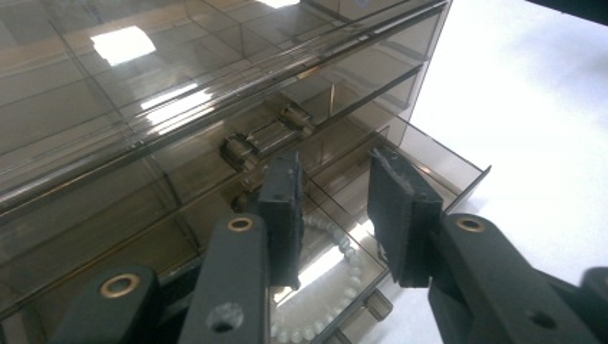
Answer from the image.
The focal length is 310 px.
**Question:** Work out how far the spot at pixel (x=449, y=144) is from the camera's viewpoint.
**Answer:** Roughly 23.2 cm.

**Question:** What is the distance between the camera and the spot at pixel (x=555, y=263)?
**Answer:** Roughly 17.3 cm.

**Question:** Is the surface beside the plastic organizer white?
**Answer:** Yes, the surface beside it is white.

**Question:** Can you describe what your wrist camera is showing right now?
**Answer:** I see a see-through, smoky-tinted plastic organizer with drawers, standing on a white surface. One drawer is pulled out, and a string of pale beads lies inside it. My dark gripper fingers are in the foreground, in front of the open drawer.

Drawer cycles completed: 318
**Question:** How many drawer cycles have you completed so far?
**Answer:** 318 drawer cycles

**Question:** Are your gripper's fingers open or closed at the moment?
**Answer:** They are open.

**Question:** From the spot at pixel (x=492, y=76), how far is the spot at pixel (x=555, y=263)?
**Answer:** Roughly 19.0 cm.

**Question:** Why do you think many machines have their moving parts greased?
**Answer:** Grease reduces friction and wear between the parts that rub together.

